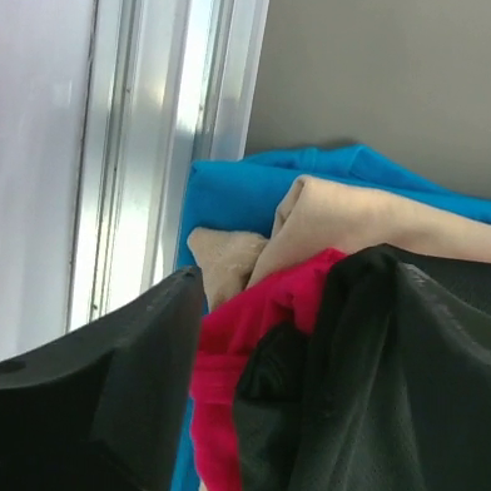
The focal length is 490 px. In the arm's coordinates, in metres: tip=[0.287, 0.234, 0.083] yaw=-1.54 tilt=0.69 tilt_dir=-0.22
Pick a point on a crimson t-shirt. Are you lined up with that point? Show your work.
Crimson t-shirt: pixel (243, 333)
Where the gripper would land if lowered straight down: (282, 253)
Error right in the picture ≈ -0.015 m
Error up in the picture ≈ -0.026 m
Picture right, in the arm's axes = (cos(yaw), sin(yaw)) = (cos(-1.54), sin(-1.54)) = (0.031, -1.000)
Picture up, in the arm's axes = (-sin(yaw), cos(yaw)) = (1.000, 0.031)
Move = error right × picture right + error up × picture up = -0.015 × (0.031, -1.000) + (-0.026) × (1.000, 0.031) = (-0.026, 0.014) m
Target = tip + move = (0.287, 0.234) + (-0.026, 0.014) = (0.261, 0.248) m
Distance to move = √((-0.026)² + 0.014²) = 0.030 m
Lined up (within 0.02 m)? 0.030 ≥ 0.02, so no
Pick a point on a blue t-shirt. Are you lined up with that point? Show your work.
Blue t-shirt: pixel (263, 182)
Where the gripper would land if lowered straight down: (282, 253)
Error right in the picture ≈ -0.004 m
Error up in the picture ≈ 0.024 m
Picture right, in the arm's axes = (cos(yaw), sin(yaw)) = (cos(-1.54), sin(-1.54)) = (0.031, -1.000)
Picture up, in the arm's axes = (-sin(yaw), cos(yaw)) = (1.000, 0.031)
Move = error right × picture right + error up × picture up = -0.004 × (0.031, -1.000) + 0.024 × (1.000, 0.031) = (0.024, 0.005) m
Target = tip + move = (0.287, 0.234) + (0.024, 0.005) = (0.311, 0.239) m
Distance to move = √(0.024² + 0.005²) = 0.025 m
Lined up (within 0.02 m)? 0.025 ≥ 0.02, so no
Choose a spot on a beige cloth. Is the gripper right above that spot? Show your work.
Beige cloth: pixel (375, 221)
Where the gripper would land if lowered straight down: (282, 253)
Error right in the picture ≈ 0.036 m
Error up in the picture ≈ 0.010 m
Picture right, in the arm's axes = (cos(yaw), sin(yaw)) = (cos(-1.54), sin(-1.54)) = (0.031, -1.000)
Picture up, in the arm's axes = (-sin(yaw), cos(yaw)) = (1.000, 0.031)
Move = error right × picture right + error up × picture up = 0.036 × (0.031, -1.000) + 0.010 × (1.000, 0.031) = (0.011, -0.036) m
Target = tip + move = (0.287, 0.234) + (0.011, -0.036) = (0.298, 0.198) m
Distance to move = √(0.011² + (-0.036)²) = 0.038 m
Lined up (within 0.02 m)? 0.038 ≥ 0.02, so no
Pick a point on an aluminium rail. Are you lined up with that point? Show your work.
Aluminium rail: pixel (155, 102)
Where the gripper would land if lowered straight down: (282, 253)
Error right in the picture ≈ -0.046 m
Error up in the picture ≈ 0.055 m
Picture right, in the arm's axes = (cos(yaw), sin(yaw)) = (cos(-1.54), sin(-1.54)) = (0.031, -1.000)
Picture up, in the arm's axes = (-sin(yaw), cos(yaw)) = (1.000, 0.031)
Move = error right × picture right + error up × picture up = -0.046 × (0.031, -1.000) + 0.055 × (1.000, 0.031) = (0.054, 0.048) m
Target = tip + move = (0.287, 0.234) + (0.054, 0.048) = (0.341, 0.282) m
Distance to move = √(0.054² + 0.048²) = 0.072 m
Lined up (within 0.02 m)? 0.072 ≥ 0.02, so no
